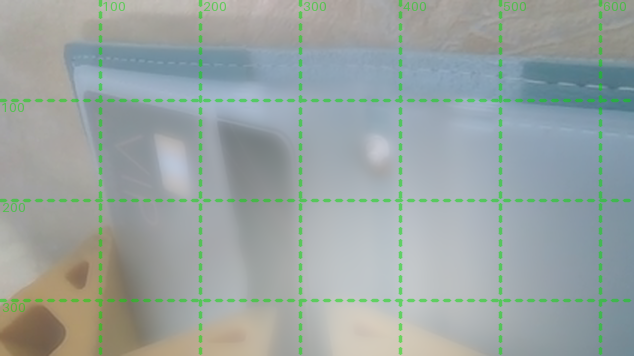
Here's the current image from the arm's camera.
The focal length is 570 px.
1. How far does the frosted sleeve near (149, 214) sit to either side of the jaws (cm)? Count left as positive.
+3.2
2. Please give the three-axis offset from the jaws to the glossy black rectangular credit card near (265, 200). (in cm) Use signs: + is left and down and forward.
(+0.6, -1.9, +0.9)
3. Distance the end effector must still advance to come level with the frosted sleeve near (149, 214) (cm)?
2.9
